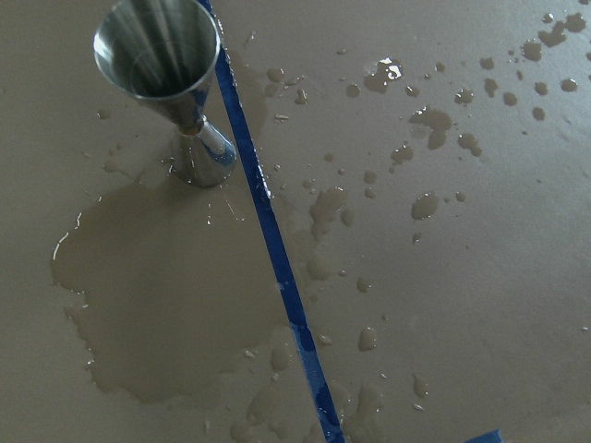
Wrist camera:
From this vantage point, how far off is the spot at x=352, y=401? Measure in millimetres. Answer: ~252 millimetres
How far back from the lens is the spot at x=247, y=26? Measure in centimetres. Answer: ~30.5 centimetres
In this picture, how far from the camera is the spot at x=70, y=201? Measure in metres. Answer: ~0.270 metres
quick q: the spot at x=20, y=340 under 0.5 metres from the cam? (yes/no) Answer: yes
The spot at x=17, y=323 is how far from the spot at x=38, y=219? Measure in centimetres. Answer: ~6.4 centimetres
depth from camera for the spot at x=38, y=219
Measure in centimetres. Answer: ~26.7 centimetres
